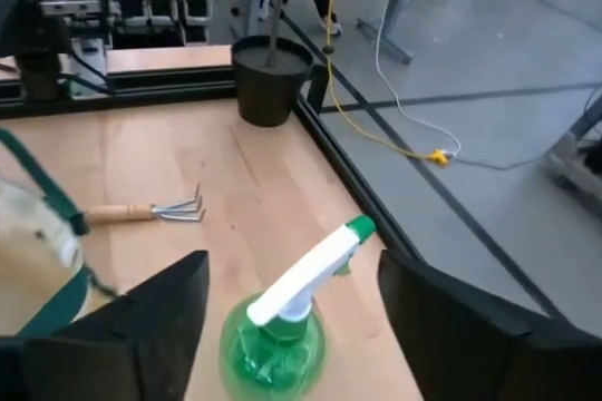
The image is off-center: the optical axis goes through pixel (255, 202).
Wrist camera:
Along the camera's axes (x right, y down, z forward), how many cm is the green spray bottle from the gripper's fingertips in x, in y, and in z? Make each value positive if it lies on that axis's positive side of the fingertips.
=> (0.0, 6.8, 12.6)
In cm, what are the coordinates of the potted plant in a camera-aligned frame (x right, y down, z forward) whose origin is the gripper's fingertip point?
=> (0.9, -21.7, 39.1)
